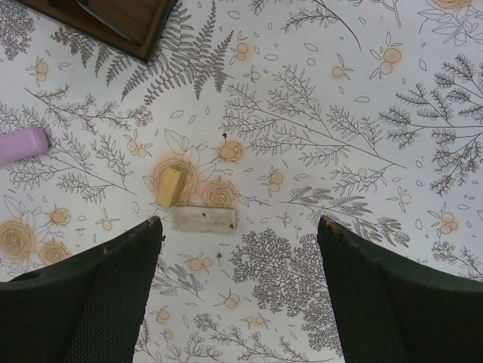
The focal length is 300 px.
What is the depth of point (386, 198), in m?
0.243
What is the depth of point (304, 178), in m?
0.248
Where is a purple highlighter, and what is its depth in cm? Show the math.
Location: (26, 143)
Endpoints: (16, 130), (25, 157)
Apparent size = √((25 − 16)² + (157 − 130)²) = 28 px
Physical size ≈ 2.3 cm
Depth = focal length × physical size ÷ apparent size = 300 × 2.3 ÷ 28 = 24.6 cm
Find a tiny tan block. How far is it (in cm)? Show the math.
Location: (173, 181)
Endpoints: (164, 206), (178, 166)
Apparent size = √((178 − 164)² + (206 − 166)²) = 42 px
Physical size ≈ 3.4 cm
Depth = focal length × physical size ÷ apparent size = 300 × 3.4 ÷ 42 = 24.3 cm
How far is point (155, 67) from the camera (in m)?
0.249
